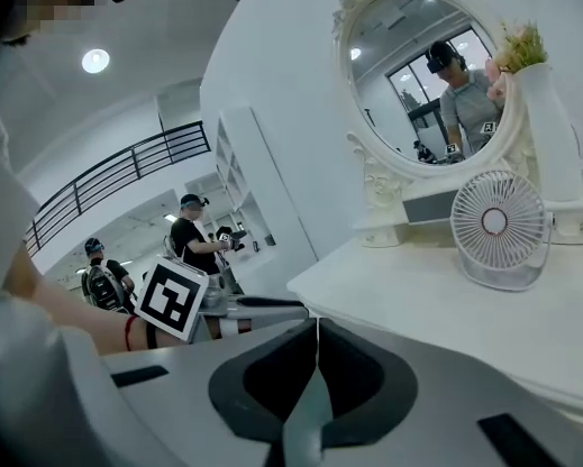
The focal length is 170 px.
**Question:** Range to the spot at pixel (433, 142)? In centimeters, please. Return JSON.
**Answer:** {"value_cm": 36.7}

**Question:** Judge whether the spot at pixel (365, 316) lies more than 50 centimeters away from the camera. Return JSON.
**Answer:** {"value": false}

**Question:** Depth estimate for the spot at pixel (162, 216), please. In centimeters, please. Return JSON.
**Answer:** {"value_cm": 369.9}

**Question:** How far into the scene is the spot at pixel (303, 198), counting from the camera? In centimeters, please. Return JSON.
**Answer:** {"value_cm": 108.9}

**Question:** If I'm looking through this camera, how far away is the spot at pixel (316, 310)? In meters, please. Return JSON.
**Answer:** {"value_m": 0.414}

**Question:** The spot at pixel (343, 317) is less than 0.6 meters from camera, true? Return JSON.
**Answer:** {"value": true}

